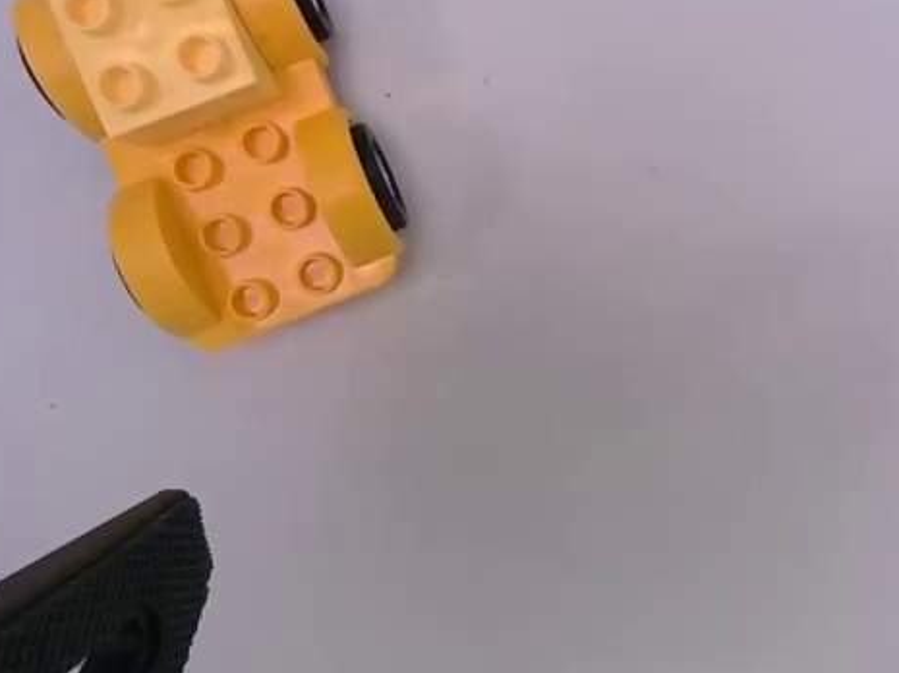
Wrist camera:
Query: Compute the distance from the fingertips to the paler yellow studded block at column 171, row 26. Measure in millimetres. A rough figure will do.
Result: 121 mm.
